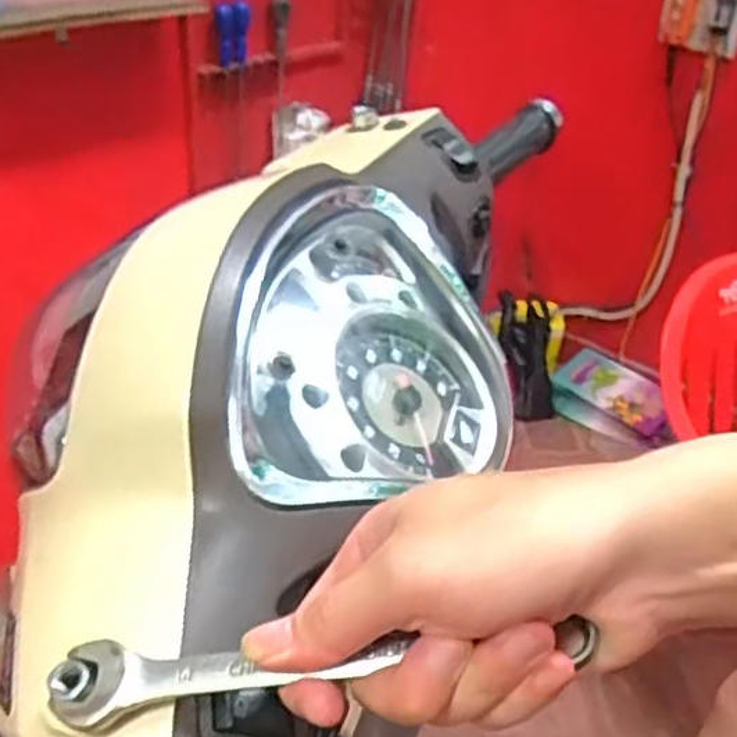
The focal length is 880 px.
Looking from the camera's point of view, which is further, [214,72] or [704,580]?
[214,72]

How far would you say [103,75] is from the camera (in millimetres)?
1445

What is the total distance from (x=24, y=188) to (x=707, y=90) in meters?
1.607

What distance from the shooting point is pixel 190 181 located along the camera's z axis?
171.1cm

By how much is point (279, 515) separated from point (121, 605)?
0.067m

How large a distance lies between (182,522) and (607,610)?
15.6 centimetres

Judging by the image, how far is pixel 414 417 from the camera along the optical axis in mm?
427

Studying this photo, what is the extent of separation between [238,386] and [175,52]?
4.321 ft

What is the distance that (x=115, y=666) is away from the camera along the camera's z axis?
0.283 metres

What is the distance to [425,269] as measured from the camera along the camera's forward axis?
0.471 metres

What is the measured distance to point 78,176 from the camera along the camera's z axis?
1.506 m

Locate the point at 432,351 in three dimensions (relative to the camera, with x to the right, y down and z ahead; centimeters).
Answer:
(3.3, -0.7, 45.6)

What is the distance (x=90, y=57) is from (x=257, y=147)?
44.3cm

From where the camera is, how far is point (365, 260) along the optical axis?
456 mm

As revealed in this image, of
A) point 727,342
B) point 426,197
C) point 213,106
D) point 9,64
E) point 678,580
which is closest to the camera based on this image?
point 678,580

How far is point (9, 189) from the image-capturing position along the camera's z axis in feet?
4.671

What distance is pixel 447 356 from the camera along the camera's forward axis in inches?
18.03

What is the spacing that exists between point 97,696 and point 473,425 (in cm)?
22.8

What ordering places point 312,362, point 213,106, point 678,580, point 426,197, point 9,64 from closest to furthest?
point 678,580
point 312,362
point 426,197
point 9,64
point 213,106

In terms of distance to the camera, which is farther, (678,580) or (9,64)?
(9,64)

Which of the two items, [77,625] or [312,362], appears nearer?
[77,625]

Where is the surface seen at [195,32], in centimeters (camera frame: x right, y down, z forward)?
(-28.2, -53.9, 154.6)

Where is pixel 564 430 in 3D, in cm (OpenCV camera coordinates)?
(52.0, 17.2, 231.7)
